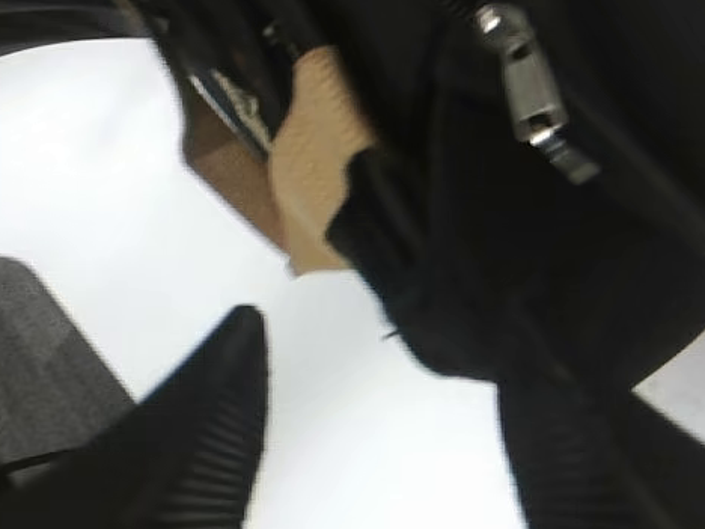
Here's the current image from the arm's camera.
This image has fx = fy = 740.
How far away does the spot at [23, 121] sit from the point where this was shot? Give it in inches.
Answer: 19.5 in, roughly.
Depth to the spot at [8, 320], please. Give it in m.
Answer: About 1.895 m.
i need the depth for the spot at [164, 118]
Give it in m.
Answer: 0.435 m or so.
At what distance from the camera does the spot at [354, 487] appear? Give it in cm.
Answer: The spot at [354, 487] sits about 35.5 cm away.
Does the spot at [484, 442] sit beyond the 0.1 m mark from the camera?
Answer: Yes
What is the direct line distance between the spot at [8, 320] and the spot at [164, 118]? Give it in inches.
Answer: ~64.9 in
